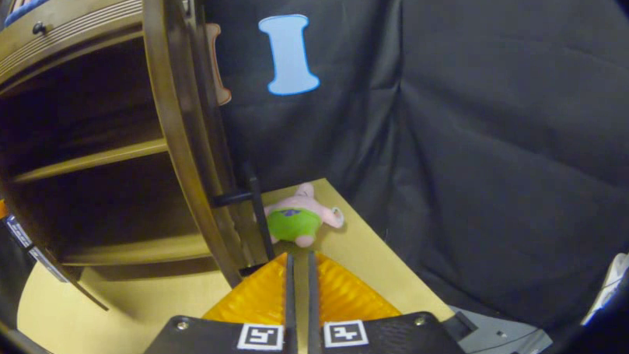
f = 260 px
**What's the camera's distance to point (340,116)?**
Approx. 92.3 centimeters

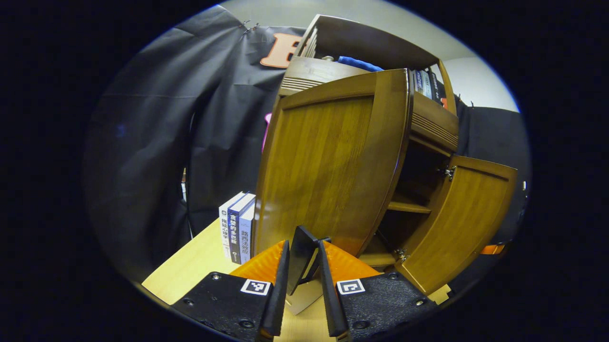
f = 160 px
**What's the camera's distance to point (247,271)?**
Approx. 7.3 centimeters

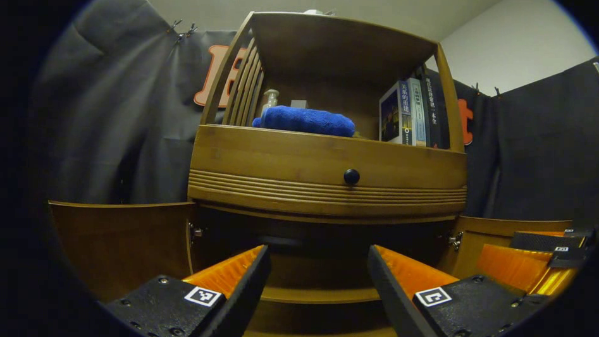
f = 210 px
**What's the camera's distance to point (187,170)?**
Approx. 64.4 centimeters

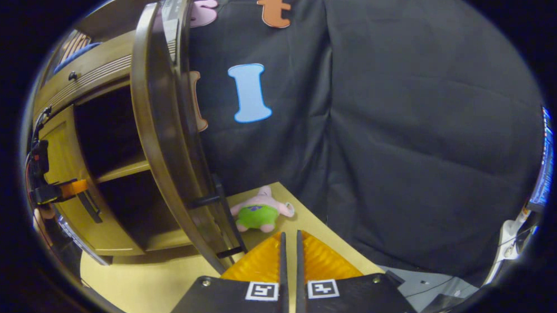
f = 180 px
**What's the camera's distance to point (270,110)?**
Approx. 85.3 centimeters

